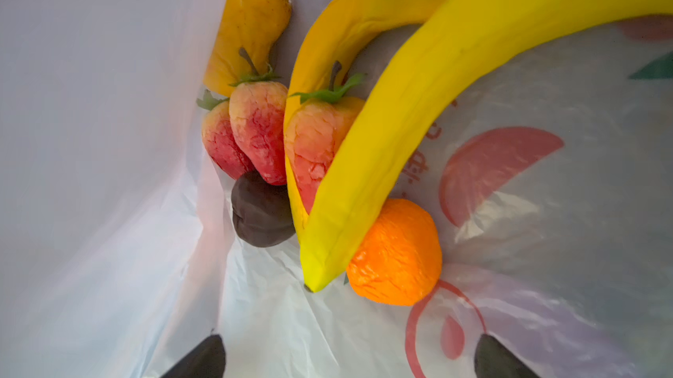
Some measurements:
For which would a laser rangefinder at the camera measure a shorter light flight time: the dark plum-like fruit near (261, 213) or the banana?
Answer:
the banana
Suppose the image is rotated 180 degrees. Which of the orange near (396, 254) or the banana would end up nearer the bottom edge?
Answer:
the banana
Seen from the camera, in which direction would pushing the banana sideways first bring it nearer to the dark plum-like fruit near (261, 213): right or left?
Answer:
left
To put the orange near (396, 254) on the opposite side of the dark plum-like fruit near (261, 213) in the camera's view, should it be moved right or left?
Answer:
left
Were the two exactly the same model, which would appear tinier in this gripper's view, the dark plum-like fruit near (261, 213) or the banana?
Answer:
the dark plum-like fruit
